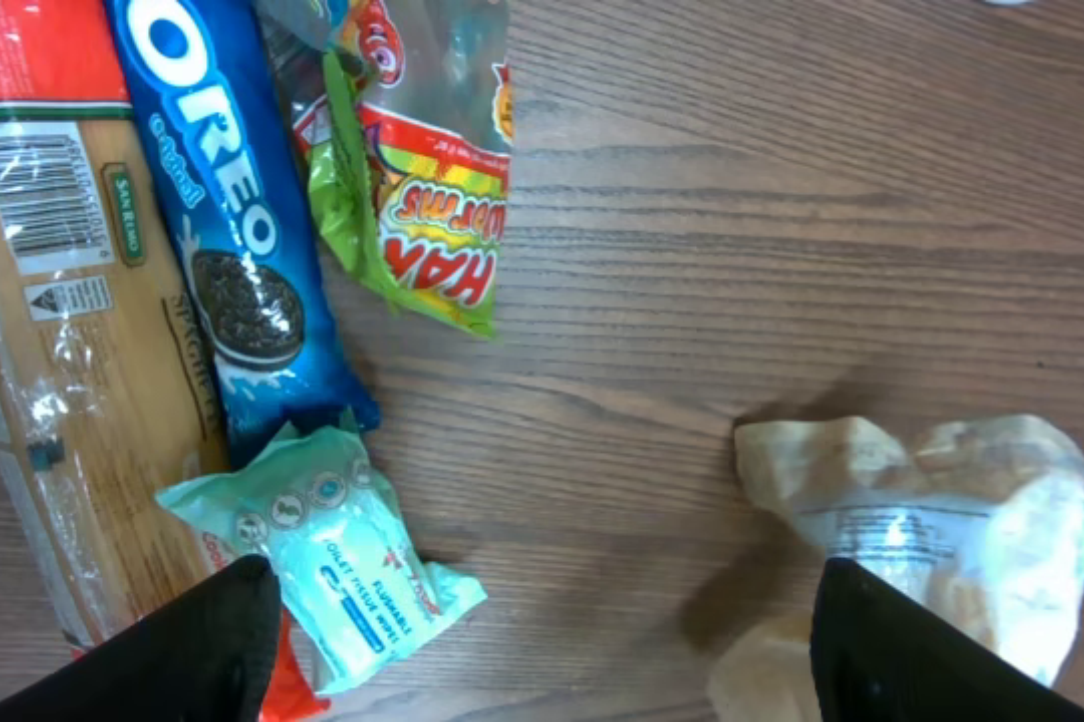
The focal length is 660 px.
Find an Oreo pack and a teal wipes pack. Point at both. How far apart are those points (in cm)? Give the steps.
Oreo pack: pixel (211, 129), depth ≈ 21.8 cm
Teal wipes pack: pixel (302, 510), depth ≈ 23.7 cm
Difference in the image plane ≈ 13.4 cm
Depth difference = 23.7 − 21.8 = 1.9 cm
Distance = √(difference in the image plane² + depth difference²) = √(13.4² + 1.9²) = 13.5 cm
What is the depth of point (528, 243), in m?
0.29
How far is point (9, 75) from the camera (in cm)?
19.0
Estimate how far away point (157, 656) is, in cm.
6.7
